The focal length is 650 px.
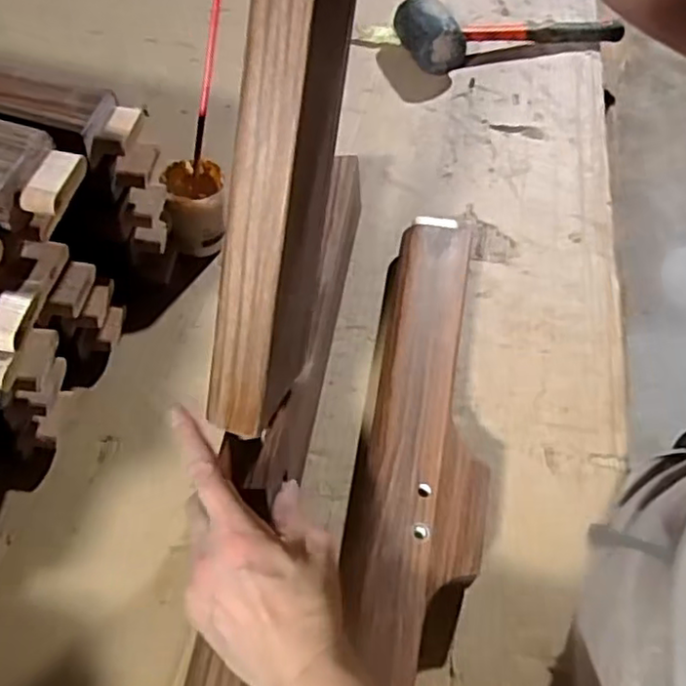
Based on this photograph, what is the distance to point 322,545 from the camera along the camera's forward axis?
1.297 feet

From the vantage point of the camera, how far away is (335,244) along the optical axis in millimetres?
603

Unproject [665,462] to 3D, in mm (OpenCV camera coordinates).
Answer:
(231, 85, 486)

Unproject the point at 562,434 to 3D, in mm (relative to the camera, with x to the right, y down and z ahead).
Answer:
(188, 78, 578)

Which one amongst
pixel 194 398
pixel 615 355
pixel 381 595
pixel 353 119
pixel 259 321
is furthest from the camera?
pixel 353 119

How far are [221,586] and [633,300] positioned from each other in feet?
5.685

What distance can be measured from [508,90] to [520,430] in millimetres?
553

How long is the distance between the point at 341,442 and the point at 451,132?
47.7 cm

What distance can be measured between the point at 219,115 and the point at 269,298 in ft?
1.745

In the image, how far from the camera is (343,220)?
0.619 metres

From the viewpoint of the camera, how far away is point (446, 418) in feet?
1.723

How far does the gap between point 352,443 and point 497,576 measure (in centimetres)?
15.1

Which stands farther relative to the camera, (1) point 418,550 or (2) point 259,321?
(1) point 418,550

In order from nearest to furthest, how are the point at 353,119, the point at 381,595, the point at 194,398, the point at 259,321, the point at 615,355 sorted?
the point at 259,321 < the point at 381,595 < the point at 194,398 < the point at 615,355 < the point at 353,119

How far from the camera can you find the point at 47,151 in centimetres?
38.7

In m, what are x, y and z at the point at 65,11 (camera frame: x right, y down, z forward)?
(-0.412, -0.493, 0.923)

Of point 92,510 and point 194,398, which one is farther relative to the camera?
point 194,398

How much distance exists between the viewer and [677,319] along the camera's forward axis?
5.940 feet

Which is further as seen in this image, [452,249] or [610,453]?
[452,249]

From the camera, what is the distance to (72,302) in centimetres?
48.1

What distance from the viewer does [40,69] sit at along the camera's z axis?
2.774 feet

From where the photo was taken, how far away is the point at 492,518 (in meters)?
0.525
